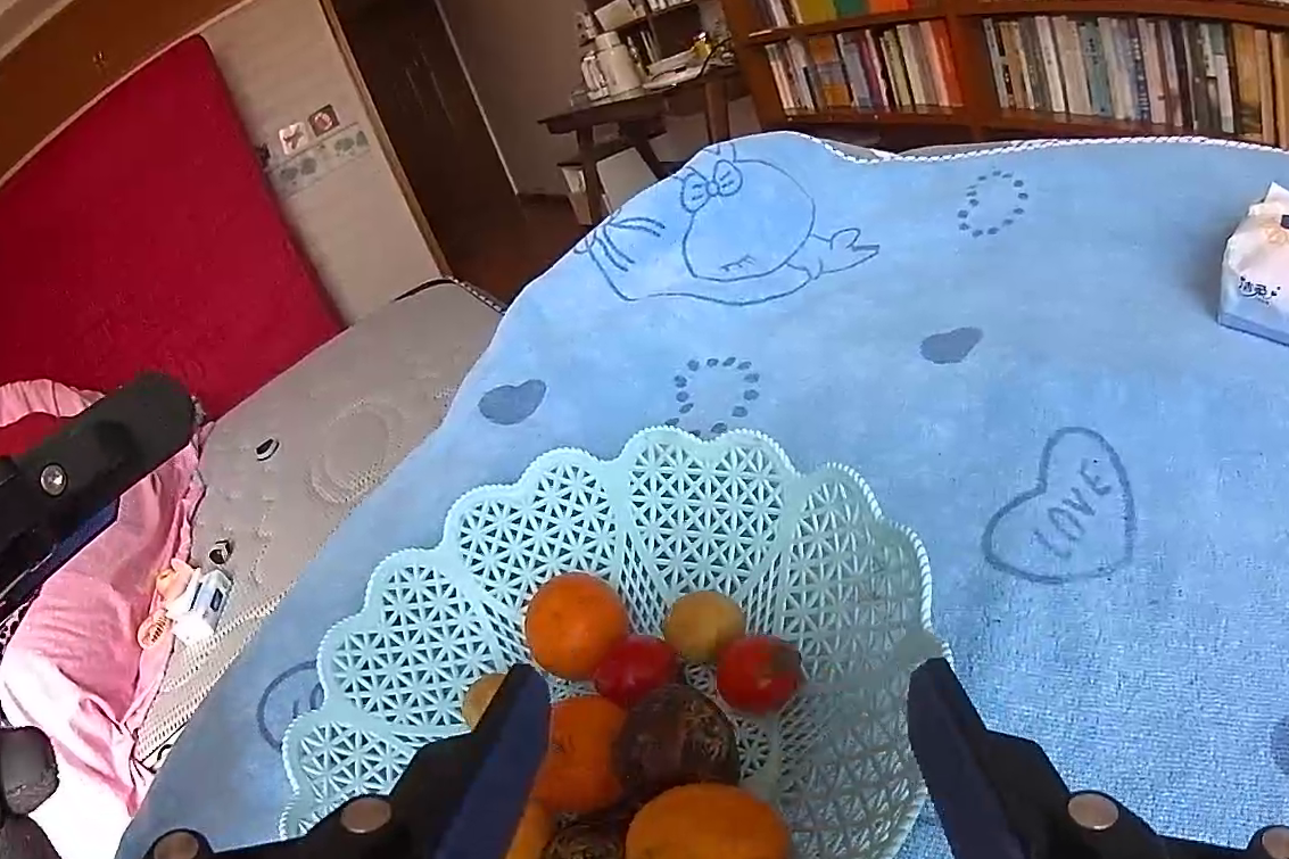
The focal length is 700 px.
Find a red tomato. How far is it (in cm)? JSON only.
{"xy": [757, 669], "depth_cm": 21.8}
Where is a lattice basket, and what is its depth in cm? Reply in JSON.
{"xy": [680, 515], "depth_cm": 27.1}
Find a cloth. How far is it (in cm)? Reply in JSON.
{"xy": [1199, 665], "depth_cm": 18.4}
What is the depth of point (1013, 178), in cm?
43.6
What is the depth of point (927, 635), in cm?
17.6
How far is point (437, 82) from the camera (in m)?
4.54
